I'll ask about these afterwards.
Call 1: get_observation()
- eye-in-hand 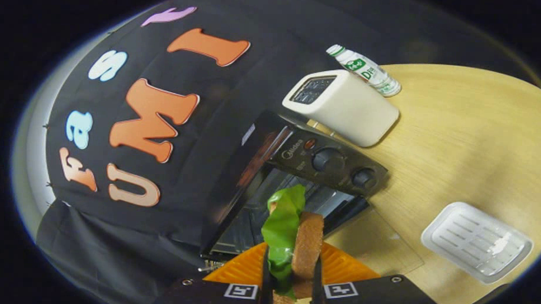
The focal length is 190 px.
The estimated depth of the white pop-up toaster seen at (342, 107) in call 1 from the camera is 29 centimeters.
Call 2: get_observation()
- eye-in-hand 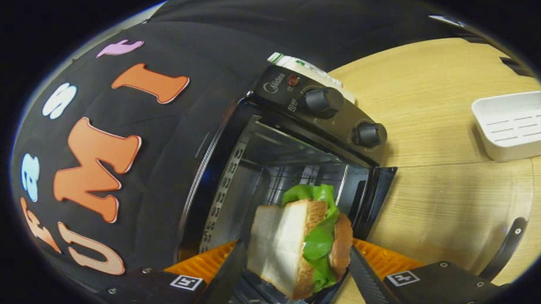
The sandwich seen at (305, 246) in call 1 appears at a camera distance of 10 centimeters.
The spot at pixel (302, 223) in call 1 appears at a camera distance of 11 centimeters.
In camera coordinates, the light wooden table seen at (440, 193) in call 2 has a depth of 13 centimeters.
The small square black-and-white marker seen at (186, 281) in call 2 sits 6 centimeters from the camera.
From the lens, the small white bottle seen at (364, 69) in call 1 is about 33 centimeters away.
